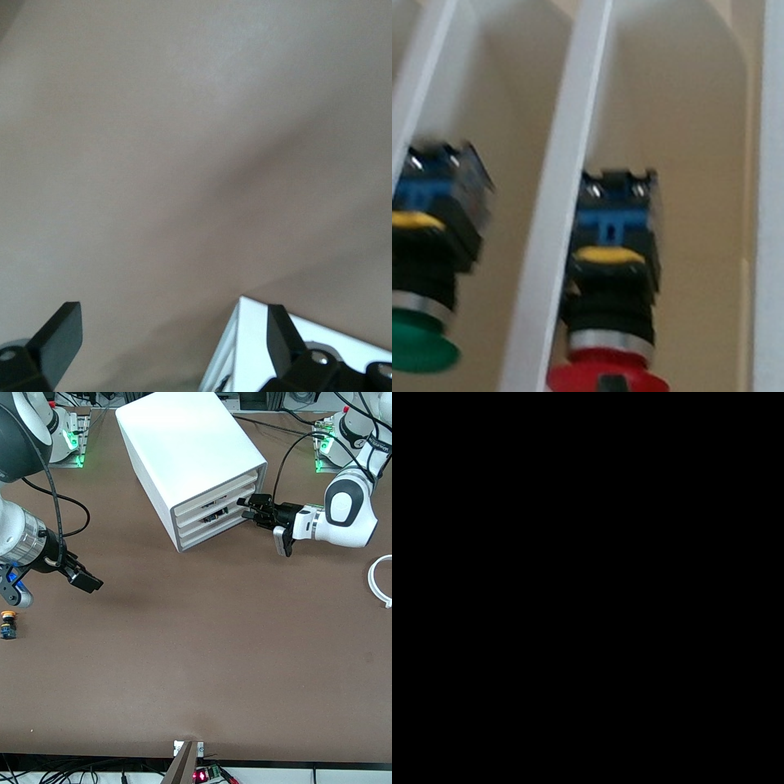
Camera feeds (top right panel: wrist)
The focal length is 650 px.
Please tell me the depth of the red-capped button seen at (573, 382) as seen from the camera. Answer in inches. ~8.1 inches
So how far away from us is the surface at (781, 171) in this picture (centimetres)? ~19.6 centimetres
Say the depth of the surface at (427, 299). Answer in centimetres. ~20.7 centimetres
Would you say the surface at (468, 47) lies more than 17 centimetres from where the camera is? Yes
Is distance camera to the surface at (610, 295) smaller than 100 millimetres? No
